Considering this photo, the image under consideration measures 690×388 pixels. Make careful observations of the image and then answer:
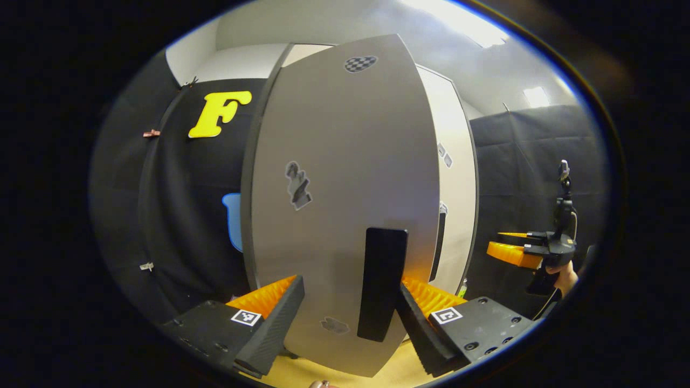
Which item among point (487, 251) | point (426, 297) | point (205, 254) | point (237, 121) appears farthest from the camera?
point (487, 251)

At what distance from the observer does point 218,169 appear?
605 millimetres

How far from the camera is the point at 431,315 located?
0.06 meters

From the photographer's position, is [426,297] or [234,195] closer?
[426,297]

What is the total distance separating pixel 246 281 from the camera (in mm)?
641

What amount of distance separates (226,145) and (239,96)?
0.34 m

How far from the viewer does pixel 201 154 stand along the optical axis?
1.832 feet

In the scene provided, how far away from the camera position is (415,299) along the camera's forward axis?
0.297ft

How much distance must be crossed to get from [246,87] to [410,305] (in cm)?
112.5

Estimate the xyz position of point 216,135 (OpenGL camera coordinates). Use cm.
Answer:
(-59.6, 33.0, -59.3)

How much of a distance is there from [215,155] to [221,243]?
0.45 m

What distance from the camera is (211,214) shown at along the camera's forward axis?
0.59 meters

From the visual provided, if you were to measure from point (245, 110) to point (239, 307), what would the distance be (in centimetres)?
92.6

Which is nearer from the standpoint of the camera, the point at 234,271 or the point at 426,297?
the point at 426,297

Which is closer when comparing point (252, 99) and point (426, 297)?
point (426, 297)

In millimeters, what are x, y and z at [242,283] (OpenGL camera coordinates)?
(-492, -469, -631)

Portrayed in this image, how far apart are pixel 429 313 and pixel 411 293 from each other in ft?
0.10

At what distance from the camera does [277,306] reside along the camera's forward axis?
0.277 ft

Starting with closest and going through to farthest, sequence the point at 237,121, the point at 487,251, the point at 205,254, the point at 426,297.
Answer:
the point at 426,297, the point at 205,254, the point at 237,121, the point at 487,251

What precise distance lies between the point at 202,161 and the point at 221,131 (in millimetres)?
184

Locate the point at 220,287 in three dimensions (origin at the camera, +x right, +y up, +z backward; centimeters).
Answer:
(-60.8, -50.0, -56.9)

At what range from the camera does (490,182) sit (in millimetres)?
952

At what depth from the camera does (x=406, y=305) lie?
88 millimetres
